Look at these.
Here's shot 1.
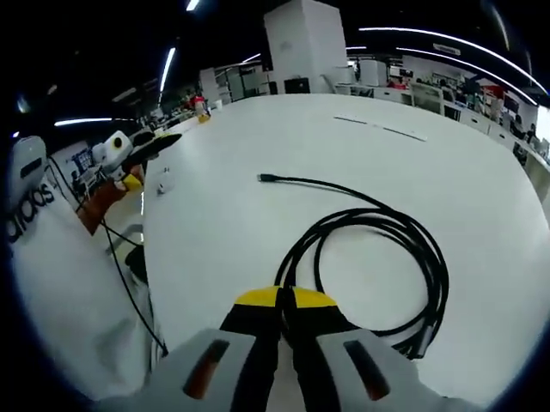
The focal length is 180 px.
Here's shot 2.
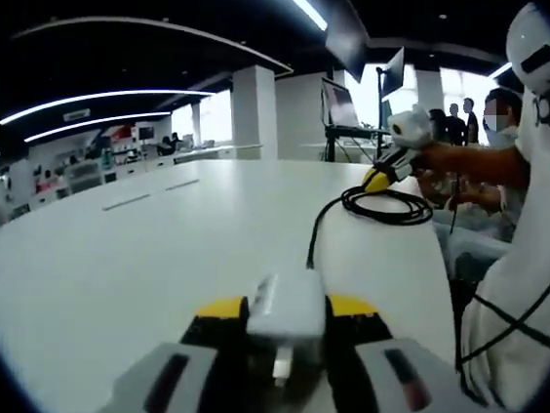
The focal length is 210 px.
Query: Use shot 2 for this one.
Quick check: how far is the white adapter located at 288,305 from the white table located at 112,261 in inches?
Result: About 8.3 in.
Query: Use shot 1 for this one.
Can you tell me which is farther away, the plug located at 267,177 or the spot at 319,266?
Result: The plug located at 267,177.
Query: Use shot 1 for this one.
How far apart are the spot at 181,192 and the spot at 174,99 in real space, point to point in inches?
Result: About 270.2 in.
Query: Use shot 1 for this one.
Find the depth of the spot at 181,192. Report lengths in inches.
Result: About 11.6 in.
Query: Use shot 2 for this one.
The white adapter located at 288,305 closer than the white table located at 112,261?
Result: Yes.
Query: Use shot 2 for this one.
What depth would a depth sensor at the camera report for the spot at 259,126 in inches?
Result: About 166.4 in.
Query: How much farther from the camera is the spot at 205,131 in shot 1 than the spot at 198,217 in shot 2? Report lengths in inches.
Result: 15.3 in.
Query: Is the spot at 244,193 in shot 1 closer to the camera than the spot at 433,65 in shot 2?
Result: Yes.
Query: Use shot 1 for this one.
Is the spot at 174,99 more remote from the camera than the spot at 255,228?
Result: Yes.
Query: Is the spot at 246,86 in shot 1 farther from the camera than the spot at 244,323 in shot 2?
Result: Yes.
